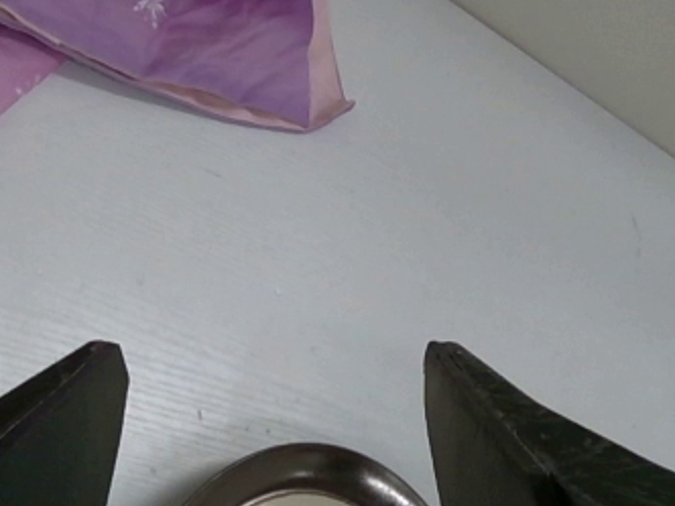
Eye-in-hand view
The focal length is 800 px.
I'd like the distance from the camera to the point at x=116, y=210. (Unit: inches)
16.9 in

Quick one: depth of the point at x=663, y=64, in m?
0.752 m

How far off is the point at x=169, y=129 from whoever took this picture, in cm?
47.0 cm

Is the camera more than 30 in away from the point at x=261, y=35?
nope

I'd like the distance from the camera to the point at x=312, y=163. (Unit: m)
0.525 m

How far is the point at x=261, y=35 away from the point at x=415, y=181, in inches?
6.0 in

